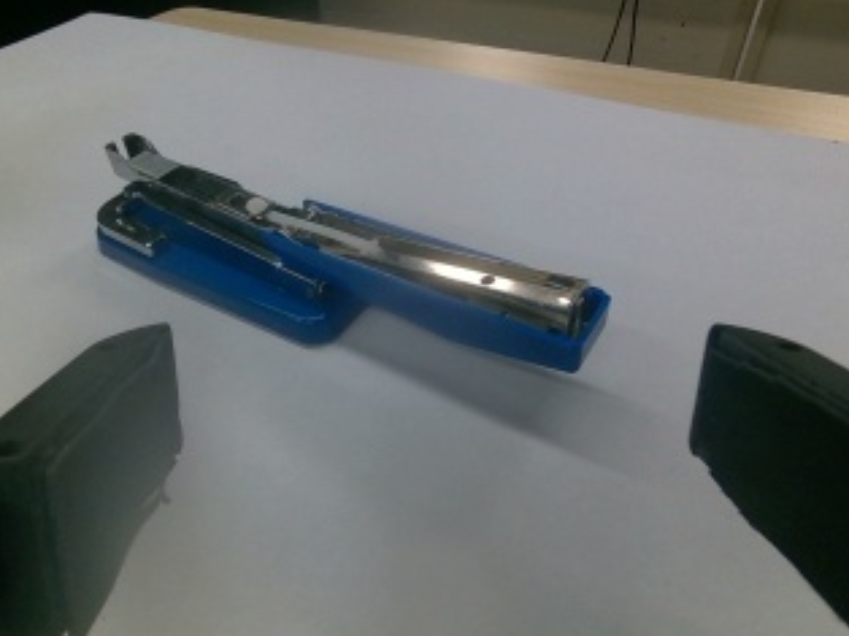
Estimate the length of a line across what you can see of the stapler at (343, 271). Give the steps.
True size ≈ 4.7 cm
Edges: (320, 342), (362, 214)
Size in pixels = √((362 − 320)² + (342 − 214)²) = 135 px
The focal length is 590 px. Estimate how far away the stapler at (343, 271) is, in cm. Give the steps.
Depth = focal length × true size / size in pixels = 590 × 4.7 / 135 = 20.5 cm
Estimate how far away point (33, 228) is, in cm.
28.1
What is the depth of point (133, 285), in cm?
24.2
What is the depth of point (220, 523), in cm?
16.1
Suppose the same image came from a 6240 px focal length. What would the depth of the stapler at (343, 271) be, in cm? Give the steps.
Depth = focal length × true size / size in pixels = 6240 × 4.7 / 135 = 217.2 cm
